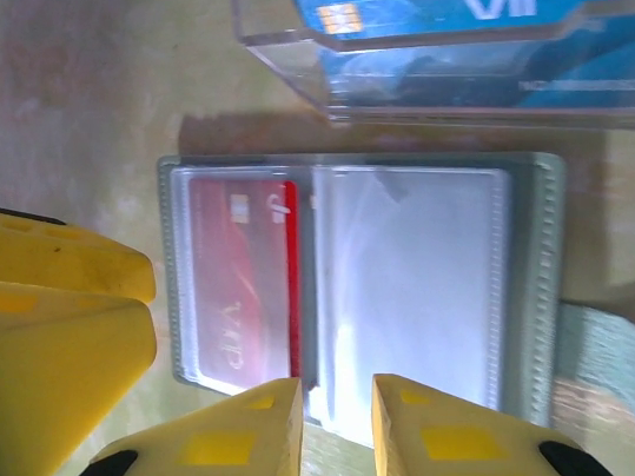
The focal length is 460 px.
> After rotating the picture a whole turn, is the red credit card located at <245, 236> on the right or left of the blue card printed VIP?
left
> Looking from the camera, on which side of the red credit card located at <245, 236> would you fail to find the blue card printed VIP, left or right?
left
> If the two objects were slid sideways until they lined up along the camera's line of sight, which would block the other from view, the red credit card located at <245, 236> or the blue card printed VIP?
the blue card printed VIP
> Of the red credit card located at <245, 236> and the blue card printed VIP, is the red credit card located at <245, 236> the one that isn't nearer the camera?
yes
